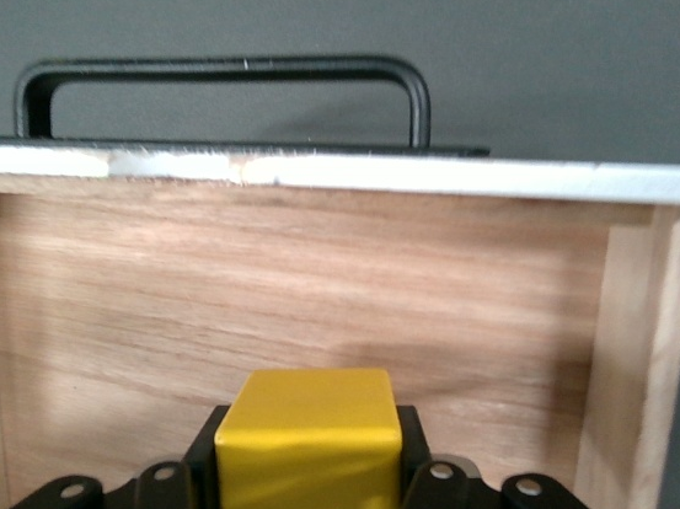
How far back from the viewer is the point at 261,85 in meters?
0.306

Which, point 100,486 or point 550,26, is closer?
point 100,486

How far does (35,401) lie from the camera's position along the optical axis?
0.822 ft

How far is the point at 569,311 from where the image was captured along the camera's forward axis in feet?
0.637

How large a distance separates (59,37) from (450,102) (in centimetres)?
26.5

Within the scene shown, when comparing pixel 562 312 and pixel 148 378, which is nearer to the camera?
pixel 562 312

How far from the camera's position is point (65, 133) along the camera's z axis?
33.7 centimetres

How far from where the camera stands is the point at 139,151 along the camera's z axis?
0.158 metres

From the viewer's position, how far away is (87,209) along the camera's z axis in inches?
8.91

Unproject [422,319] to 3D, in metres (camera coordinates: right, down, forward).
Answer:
(0.036, 0.028, 0.206)

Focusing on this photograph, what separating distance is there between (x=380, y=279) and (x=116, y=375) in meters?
0.145

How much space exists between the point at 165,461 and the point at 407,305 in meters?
0.118

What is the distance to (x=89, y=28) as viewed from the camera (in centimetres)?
31.7

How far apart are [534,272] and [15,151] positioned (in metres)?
0.195

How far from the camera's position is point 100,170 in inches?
5.97

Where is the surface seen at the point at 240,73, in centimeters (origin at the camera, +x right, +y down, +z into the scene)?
(-3.6, -6.5, 17.1)

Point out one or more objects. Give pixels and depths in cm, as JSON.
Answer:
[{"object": "block", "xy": [308, 465], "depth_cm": 12.1}]

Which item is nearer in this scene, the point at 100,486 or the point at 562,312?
the point at 100,486
